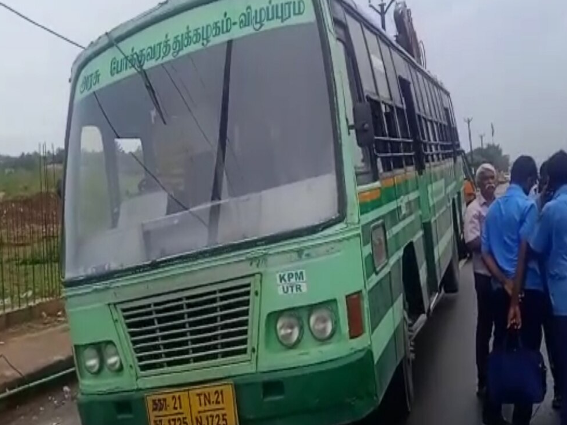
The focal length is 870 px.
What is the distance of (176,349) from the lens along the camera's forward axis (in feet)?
15.4

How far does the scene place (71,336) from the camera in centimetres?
515

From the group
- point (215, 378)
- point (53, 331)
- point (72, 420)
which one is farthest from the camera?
point (53, 331)

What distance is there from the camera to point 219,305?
459 cm

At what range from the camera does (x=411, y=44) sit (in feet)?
87.8

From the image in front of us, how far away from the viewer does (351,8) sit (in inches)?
231

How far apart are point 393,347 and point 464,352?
385 cm

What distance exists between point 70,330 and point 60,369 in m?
4.70

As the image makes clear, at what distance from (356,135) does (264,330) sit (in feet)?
3.88

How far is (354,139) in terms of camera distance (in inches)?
192

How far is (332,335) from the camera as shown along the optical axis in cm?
451

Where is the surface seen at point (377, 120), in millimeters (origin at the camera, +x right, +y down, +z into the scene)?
(667, -649, 6139)

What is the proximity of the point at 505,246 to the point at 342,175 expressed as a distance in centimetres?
165

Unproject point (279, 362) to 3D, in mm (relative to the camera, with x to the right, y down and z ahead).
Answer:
(-19, 779, 4524)

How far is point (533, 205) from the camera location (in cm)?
569

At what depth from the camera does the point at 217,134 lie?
198 inches

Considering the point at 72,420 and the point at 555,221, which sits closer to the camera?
the point at 555,221

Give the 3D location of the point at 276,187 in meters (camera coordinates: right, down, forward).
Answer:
(-0.04, -0.14, 4.80)

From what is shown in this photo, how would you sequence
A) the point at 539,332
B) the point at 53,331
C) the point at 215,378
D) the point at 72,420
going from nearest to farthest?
1. the point at 215,378
2. the point at 539,332
3. the point at 72,420
4. the point at 53,331

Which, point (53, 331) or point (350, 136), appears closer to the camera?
point (350, 136)

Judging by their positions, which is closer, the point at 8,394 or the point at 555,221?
the point at 555,221

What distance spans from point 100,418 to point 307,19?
2.57 metres

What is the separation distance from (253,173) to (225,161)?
0.19 m
